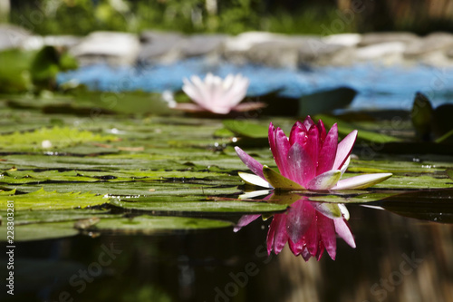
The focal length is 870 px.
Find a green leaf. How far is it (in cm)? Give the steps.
Position in the image: (198, 207)
Edges: (111, 203), (285, 207)
Size in pixels = √((285 - 111)² + (207 - 203)²) = 174 px
True size ≈ 12.7 cm
Distance from the camera = focal length × true size / size in pixels = 870 × 12.7 / 174 = 63.5 cm
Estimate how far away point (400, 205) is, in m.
0.66
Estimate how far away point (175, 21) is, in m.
4.21
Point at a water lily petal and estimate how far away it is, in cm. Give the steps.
Position in the image: (361, 181)
Edges: (332, 188), (392, 174)
Size in pixels = √((392 - 332)² + (188 - 174)²) = 62 px
True size ≈ 4.9 cm
Distance from the camera = focal length × true size / size in pixels = 870 × 4.9 / 62 = 68.8 cm
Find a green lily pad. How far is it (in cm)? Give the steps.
Position in the image: (158, 224)
Edges: (92, 228), (230, 222)
Size in pixels = √((230 - 92)² + (228 - 222)²) = 138 px
True size ≈ 9.3 cm
Distance from the camera = focal length × true size / size in pixels = 870 × 9.3 / 138 = 58.6 cm
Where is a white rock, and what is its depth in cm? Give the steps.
Position in the image: (108, 48)
Edges: (70, 50), (139, 47)
Size in pixels = √((139 - 70)² + (50 - 47)²) = 69 px
True size ≈ 27.1 cm
Distance from the camera = focal length × true size / size in pixels = 870 × 27.1 / 69 = 341.7 cm
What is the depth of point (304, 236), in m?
0.58
